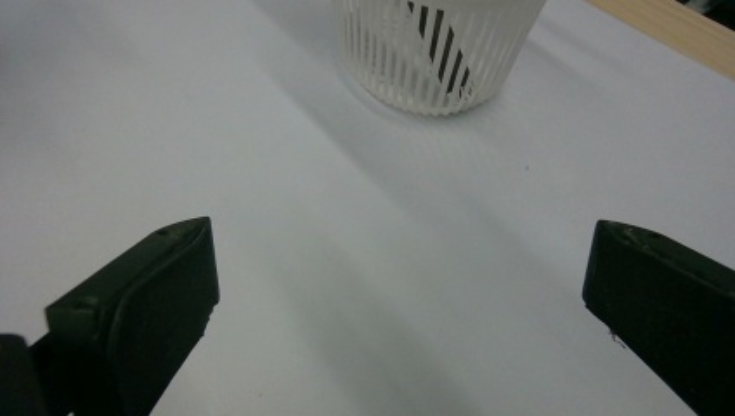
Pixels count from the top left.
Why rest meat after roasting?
Resting lets the juices settle, so less runs out when the meat is cut.
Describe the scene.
Two dark gripper fingers reach in from the left and right over a plain white surface. A white slatted container stands near the top, partly cut off by the edge of the view. A strip of light wood-coloured material shows in the top right corner.
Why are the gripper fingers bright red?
They aren't red; the gripper fingers are black or very dark.
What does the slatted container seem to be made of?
It seems to be made of plastic.
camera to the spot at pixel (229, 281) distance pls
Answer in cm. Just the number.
20.0
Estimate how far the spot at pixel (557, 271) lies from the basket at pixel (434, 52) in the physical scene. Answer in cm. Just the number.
13.6
